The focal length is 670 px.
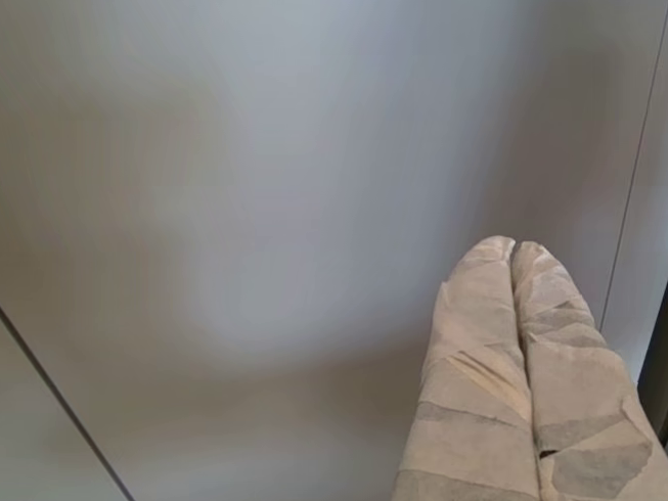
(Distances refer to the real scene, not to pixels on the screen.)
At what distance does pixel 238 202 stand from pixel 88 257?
100 millimetres

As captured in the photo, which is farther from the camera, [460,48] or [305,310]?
[305,310]

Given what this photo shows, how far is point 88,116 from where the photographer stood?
0.405 metres

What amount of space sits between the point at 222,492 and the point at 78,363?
221 mm

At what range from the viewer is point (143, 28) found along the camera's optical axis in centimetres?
37.7

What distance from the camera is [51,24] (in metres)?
0.370

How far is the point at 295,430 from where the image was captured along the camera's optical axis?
631 millimetres

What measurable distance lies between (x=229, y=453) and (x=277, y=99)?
0.351 m

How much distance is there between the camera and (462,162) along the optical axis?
472mm

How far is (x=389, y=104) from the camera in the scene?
43.3cm

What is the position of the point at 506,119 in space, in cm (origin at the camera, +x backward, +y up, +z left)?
(-45.6, 9.0, -11.7)

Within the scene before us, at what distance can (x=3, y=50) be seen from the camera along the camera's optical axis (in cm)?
37.4

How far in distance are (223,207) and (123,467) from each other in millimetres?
285

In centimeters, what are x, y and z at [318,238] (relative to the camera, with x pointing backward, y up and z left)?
(-49.2, 0.9, 1.0)

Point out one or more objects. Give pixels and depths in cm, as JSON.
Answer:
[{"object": "cabinet panel", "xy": [206, 180], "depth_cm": 44.5}]

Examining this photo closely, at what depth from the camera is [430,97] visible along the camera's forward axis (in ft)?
1.428

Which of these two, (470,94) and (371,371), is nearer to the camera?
(470,94)

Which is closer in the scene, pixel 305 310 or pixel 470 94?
pixel 470 94
